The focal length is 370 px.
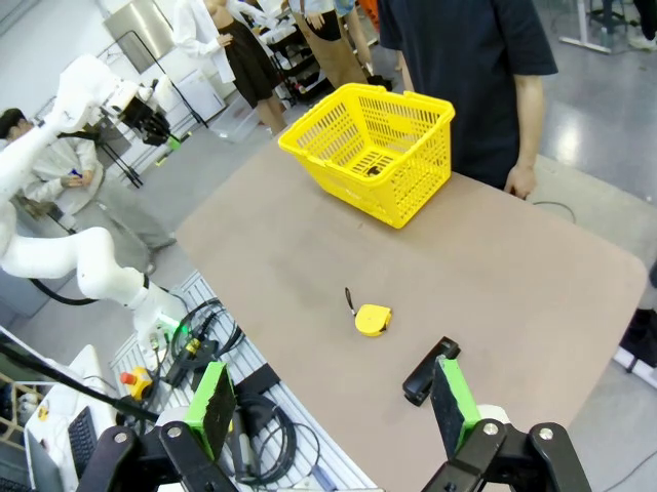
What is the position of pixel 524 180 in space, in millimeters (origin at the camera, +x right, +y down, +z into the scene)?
(514, -191, 873)

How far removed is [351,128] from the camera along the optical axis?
94.2cm

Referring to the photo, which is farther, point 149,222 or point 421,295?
point 149,222

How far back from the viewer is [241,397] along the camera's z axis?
85.3 cm

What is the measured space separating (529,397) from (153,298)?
1.00 meters

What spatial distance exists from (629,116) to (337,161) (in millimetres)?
2271

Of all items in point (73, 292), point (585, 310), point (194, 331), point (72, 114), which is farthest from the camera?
point (73, 292)

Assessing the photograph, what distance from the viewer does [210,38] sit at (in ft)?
6.55

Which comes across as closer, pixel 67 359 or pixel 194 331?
pixel 194 331

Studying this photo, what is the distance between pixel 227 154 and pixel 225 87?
5.066 feet

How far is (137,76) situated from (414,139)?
4258 millimetres

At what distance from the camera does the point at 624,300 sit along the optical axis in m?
0.49

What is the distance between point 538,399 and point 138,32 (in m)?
4.82

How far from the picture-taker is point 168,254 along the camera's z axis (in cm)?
282.9

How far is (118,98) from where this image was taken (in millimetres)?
663

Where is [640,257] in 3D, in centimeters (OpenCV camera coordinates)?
(149.1, 2.2, 133.0)

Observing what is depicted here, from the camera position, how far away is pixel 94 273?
0.83 meters

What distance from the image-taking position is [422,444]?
51.9cm

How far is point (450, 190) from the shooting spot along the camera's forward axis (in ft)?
2.61

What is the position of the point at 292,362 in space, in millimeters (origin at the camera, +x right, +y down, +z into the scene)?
(-73, 215, 708)

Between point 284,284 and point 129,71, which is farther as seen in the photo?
point 129,71

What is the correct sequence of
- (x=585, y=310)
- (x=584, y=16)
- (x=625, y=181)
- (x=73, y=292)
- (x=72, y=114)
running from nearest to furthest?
1. (x=585, y=310)
2. (x=72, y=114)
3. (x=625, y=181)
4. (x=584, y=16)
5. (x=73, y=292)

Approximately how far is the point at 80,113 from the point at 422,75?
0.82 meters
